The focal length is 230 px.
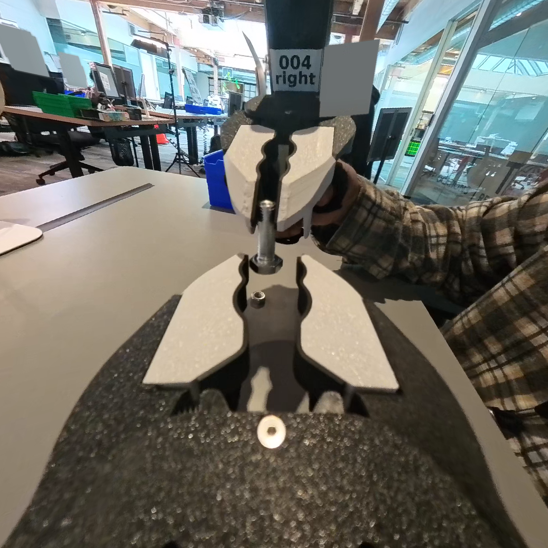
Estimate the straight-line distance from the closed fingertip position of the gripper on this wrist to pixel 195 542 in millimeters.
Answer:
120

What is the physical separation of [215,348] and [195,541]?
41 mm

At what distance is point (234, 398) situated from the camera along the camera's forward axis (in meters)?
0.187

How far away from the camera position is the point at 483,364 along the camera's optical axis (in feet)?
0.875

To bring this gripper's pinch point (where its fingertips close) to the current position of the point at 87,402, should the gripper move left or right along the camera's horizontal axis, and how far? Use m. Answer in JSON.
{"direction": "left", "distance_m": 0.046}

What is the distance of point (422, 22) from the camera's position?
14.211 ft

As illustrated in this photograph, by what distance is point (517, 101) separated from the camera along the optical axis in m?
2.143

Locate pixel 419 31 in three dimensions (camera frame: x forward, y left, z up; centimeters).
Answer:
(440.3, -278.5, 464.9)

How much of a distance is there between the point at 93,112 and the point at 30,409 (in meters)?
2.419

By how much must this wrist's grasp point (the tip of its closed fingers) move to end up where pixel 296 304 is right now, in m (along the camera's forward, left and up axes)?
(0.149, -0.029, -0.048)

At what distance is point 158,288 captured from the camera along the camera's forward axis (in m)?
0.285

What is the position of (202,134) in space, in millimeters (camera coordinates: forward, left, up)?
(4754, 1472, 2877)

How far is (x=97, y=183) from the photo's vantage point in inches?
22.24

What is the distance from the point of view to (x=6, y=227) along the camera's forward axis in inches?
13.63

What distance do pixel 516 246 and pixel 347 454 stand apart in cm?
37.7

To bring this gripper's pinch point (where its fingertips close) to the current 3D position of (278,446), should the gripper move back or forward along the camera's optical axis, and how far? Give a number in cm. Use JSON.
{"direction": "back", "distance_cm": 9.6}

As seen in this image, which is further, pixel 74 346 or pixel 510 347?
pixel 510 347

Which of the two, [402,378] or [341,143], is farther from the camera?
[341,143]

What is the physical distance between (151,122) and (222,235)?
8.645 feet

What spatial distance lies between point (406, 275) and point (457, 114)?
3.965 metres

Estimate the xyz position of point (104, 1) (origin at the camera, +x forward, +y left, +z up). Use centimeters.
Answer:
(488.1, 360.8, 578.9)

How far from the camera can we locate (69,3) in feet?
15.871

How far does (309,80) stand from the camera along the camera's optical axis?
7.12 inches

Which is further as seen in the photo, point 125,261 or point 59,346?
point 125,261

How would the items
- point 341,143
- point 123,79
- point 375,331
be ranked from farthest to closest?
1. point 123,79
2. point 341,143
3. point 375,331

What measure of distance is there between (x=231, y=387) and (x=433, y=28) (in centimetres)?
625.0

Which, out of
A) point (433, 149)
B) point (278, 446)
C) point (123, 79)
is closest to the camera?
point (278, 446)
